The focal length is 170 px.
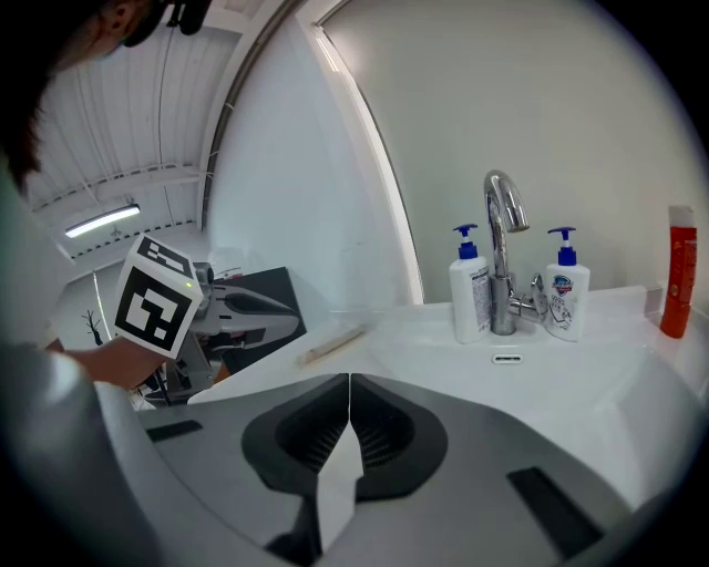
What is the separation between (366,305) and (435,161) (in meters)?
0.488

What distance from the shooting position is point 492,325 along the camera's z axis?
0.830 ft

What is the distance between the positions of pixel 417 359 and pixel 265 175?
3.301 feet

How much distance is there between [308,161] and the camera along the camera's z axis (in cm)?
50.8

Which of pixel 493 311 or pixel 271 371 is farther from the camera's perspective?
pixel 271 371

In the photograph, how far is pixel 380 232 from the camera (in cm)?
43.6

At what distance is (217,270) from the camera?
0.933 meters

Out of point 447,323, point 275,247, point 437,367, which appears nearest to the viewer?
point 437,367

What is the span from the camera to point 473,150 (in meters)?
0.317

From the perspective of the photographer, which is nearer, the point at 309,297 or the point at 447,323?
the point at 447,323

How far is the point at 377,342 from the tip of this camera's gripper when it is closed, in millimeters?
302

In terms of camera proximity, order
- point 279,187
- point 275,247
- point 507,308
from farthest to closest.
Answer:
point 275,247 → point 279,187 → point 507,308

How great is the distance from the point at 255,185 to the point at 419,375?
45.12 inches

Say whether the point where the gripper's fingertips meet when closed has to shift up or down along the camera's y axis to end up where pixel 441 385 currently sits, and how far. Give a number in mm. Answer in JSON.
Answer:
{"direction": "down", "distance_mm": 118}

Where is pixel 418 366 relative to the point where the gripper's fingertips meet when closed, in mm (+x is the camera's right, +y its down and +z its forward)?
(136, 104, 197)

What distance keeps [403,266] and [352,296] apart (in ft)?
0.627

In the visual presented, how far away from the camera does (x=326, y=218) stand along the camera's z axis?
531 millimetres

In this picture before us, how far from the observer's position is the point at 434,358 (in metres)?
0.296

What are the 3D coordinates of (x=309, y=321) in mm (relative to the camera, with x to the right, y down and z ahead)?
(-210, 164, 775)

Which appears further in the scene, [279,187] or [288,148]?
[279,187]

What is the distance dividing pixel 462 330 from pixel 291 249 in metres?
0.687

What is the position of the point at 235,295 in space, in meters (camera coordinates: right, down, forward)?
(-0.148, 0.010, 0.184)

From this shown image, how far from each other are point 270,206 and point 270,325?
0.782 metres

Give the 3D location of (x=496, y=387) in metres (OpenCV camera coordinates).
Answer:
(0.235, 0.164, 0.200)

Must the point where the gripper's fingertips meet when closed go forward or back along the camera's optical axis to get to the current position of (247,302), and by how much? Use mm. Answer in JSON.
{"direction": "forward", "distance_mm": 93}

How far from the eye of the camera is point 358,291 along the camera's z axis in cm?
53.3

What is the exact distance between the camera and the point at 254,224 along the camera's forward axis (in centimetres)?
90.3
